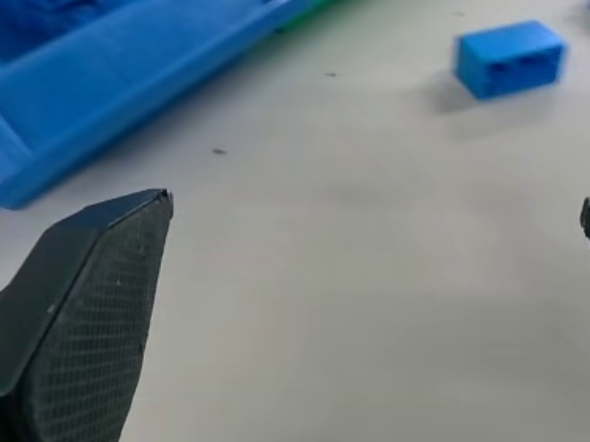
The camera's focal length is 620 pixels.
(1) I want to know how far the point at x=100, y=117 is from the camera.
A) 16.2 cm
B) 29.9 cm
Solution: A
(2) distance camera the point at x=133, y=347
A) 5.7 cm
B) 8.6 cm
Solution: B
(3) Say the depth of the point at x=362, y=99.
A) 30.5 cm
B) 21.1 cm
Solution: B
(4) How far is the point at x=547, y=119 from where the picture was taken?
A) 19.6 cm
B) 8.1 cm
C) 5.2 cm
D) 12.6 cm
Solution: A
